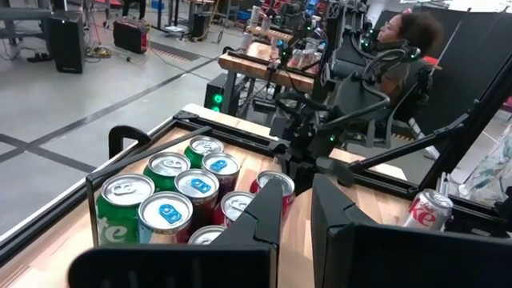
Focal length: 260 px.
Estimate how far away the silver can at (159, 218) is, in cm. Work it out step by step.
Physical size ~ 5.0 cm
Edge pixels: (138, 218), (191, 218)
Apparent size = 191 - 138 = 53 px
Depth = focal length * physical size / apparent size = 260 * 5.0 / 53 = 24.5 cm
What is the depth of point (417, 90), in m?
1.991
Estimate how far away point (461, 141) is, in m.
0.612
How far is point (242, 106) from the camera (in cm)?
261.3
